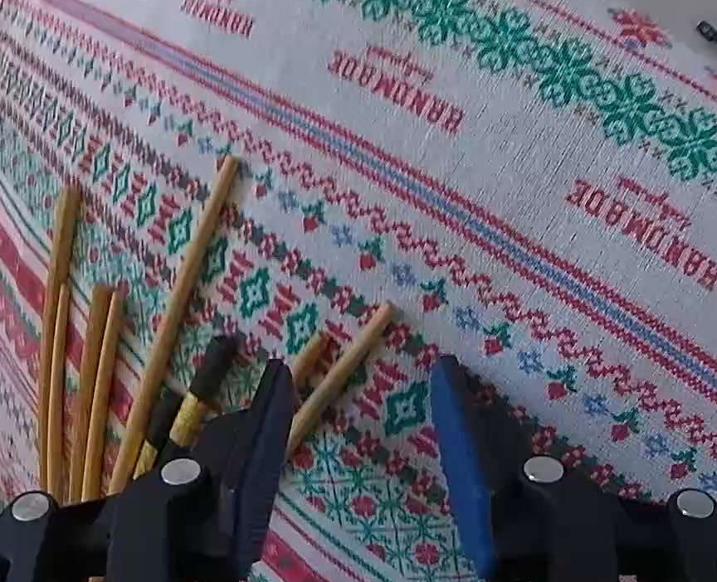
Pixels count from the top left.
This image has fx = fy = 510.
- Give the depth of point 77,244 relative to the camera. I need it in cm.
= 18.2
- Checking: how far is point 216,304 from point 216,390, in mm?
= 26
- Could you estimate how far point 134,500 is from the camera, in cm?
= 6.9
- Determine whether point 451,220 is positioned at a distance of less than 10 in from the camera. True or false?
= True.
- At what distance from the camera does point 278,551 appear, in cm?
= 14.7
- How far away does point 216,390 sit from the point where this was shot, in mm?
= 150
